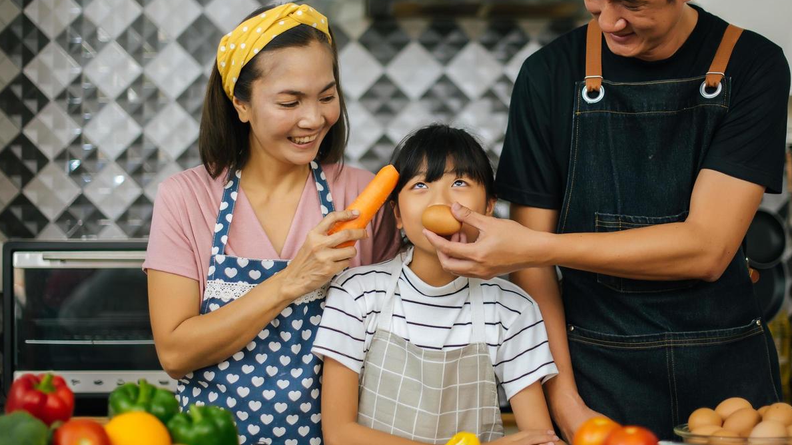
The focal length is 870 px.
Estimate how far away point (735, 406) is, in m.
1.10
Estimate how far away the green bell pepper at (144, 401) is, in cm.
95.6
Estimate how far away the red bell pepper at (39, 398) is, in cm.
93.6
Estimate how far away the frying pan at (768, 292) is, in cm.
287.3
